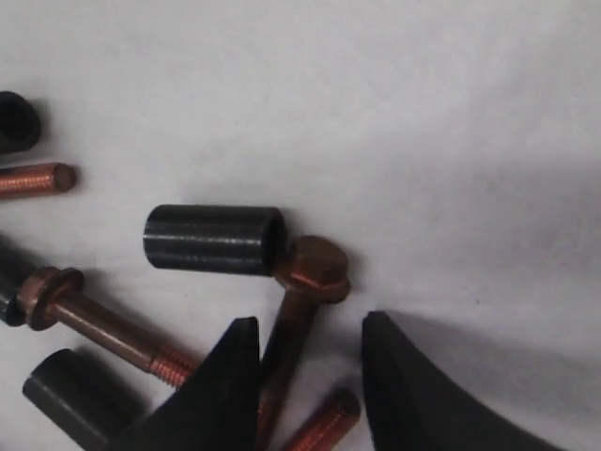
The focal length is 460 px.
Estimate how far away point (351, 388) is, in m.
0.128
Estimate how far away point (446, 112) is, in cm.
11.2
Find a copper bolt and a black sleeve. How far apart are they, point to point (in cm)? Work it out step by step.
Copper bolt: pixel (310, 272), depth ≈ 11.0 cm
Black sleeve: pixel (213, 241), depth ≈ 11.7 cm
Difference across the image ≈ 2.5 cm
Depth difference = 11.7 - 11.0 = 0.7 cm
Total distance = √(difference across the image² + depth difference²) = √(2.5² + 0.7²) = 2.6 cm
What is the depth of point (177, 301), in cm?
14.1
